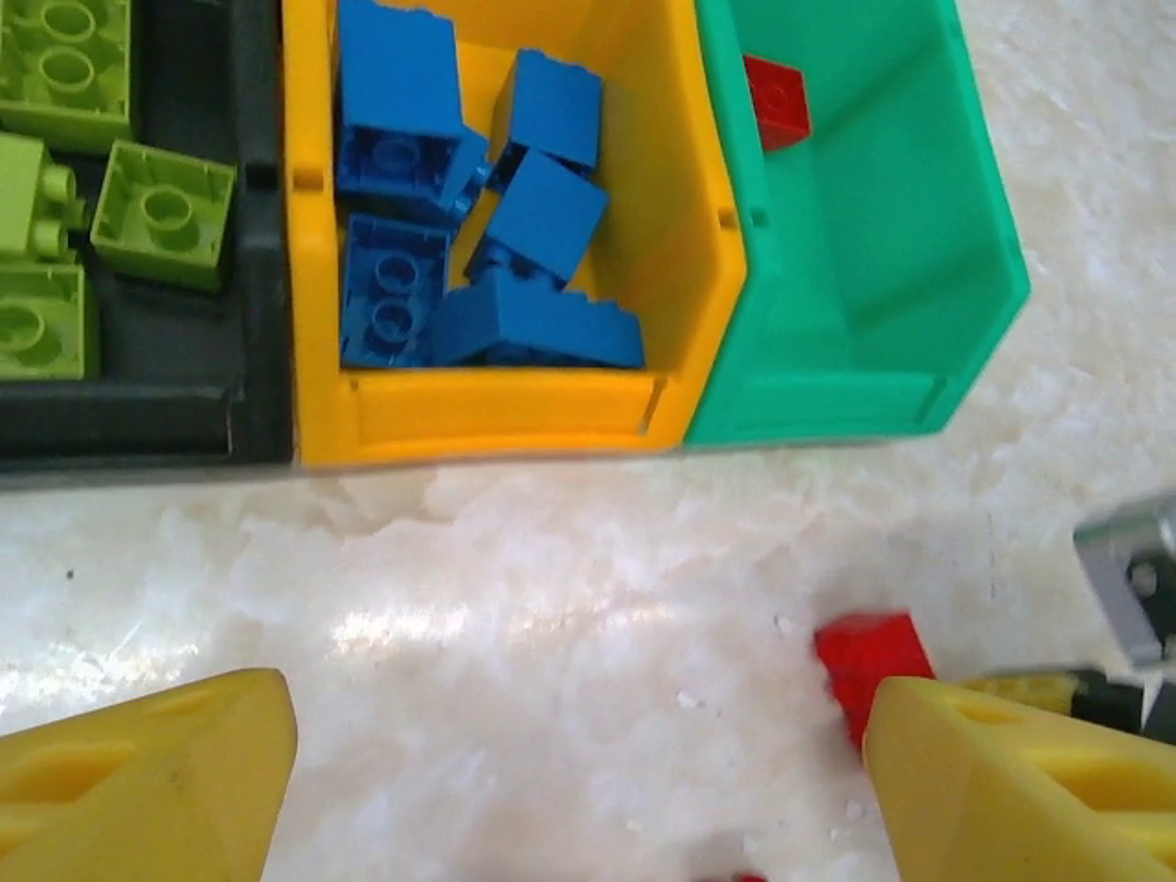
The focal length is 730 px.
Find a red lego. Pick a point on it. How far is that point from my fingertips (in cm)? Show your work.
Where the fingertips would meet: at (582, 711), depth ≈ 9.4 cm
Red lego: at (778, 87), depth ≈ 30.4 cm
Ahead = object depth - fingertip depth = 30.4 - 9.4 = 21.0 cm
Right of the fingertips ≈ 8.5 cm
Down from the fingertips ≈ -18.7 cm
Distance = √(ahead² + right² + down²) = √(21.0² + 8.5² + (-18.7)²) = 29.4 cm
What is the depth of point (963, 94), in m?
0.26
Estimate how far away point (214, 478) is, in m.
0.22
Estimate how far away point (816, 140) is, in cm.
33.2
